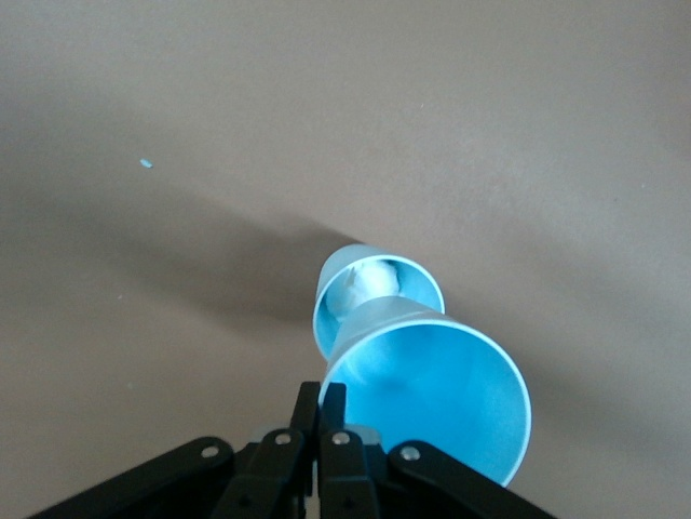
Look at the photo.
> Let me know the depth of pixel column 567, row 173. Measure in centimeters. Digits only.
31.8
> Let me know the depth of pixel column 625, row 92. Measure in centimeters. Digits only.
30.9
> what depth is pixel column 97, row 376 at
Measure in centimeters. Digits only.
30.5
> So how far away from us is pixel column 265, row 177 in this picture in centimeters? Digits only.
28.7
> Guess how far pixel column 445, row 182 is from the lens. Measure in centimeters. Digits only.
30.6
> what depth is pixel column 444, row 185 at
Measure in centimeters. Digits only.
30.7
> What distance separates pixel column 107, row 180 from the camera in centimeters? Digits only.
27.3
